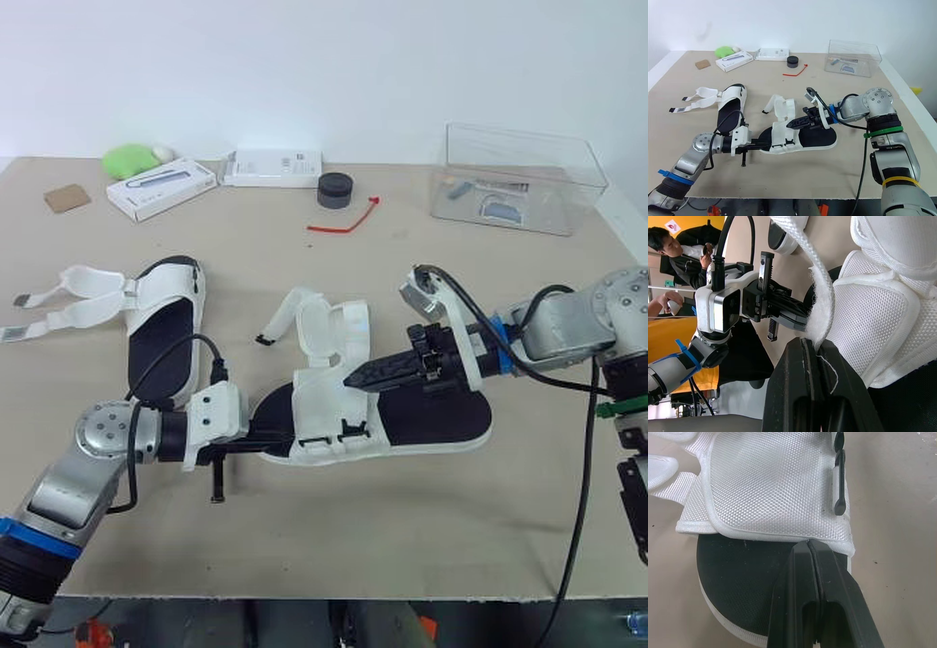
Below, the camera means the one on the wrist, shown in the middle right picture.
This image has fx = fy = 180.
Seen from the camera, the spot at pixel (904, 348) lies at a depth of 0.11 metres.
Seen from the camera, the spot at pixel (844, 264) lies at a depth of 0.16 metres.
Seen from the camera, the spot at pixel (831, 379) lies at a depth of 0.06 metres.
